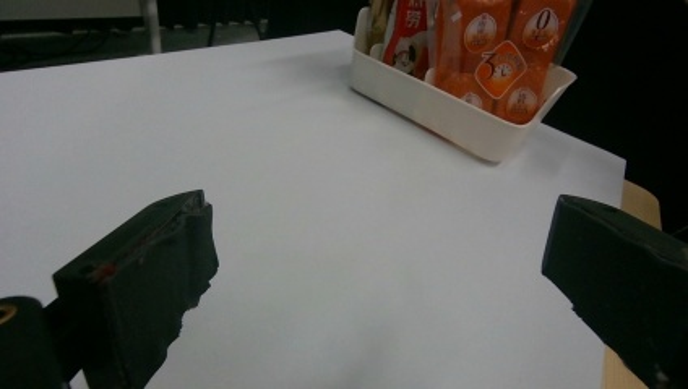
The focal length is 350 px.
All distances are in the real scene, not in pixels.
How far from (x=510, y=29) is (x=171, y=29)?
2.33 m

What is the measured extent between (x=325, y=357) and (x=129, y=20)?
2.28 m

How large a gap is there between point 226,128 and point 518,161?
31.7 centimetres

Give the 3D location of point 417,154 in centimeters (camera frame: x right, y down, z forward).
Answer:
(7.5, -4.1, 35.9)

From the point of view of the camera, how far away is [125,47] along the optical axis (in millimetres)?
1815

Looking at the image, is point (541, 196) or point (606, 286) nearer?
point (606, 286)

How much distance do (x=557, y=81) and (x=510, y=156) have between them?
0.10 meters

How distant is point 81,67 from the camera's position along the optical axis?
34.4 cm

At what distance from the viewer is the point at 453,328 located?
0.21 m

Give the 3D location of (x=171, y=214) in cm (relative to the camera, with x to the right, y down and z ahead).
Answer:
(-3.7, 0.4, 7.4)

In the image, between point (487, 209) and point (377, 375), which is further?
point (487, 209)

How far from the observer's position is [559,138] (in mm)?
486

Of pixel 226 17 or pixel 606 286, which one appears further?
pixel 226 17

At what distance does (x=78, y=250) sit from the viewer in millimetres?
192

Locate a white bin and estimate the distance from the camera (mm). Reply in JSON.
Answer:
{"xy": [438, 104], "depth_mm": 374}

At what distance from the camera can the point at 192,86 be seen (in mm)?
364

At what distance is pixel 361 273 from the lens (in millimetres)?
225

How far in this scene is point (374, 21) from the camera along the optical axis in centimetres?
41.4
